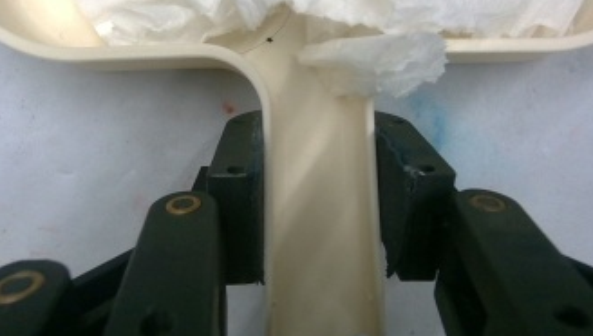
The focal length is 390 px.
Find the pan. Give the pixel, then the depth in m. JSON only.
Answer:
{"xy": [29, 31], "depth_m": 0.085}

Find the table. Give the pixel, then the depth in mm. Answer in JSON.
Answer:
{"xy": [47, 150], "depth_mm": 107}

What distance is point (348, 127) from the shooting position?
0.291 feet

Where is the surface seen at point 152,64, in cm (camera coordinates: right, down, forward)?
(-3.1, -2.3, 8.5)

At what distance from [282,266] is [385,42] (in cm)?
5.2

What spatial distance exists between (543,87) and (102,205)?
12.7cm

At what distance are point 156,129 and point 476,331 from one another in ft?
0.293

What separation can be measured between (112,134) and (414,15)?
0.083 m

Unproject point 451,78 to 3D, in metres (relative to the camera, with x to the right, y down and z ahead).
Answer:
(0.043, -0.025, 0.109)

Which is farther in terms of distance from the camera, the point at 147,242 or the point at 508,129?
the point at 508,129

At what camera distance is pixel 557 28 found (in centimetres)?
9.0

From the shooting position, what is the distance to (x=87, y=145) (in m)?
0.107

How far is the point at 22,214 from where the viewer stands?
0.106 meters

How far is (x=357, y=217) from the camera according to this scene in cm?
8.8

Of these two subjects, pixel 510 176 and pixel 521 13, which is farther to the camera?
pixel 510 176

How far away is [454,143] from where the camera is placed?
0.109m

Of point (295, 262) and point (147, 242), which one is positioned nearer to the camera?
point (147, 242)

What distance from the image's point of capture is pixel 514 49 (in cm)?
8.2

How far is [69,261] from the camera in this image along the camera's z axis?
10.6cm
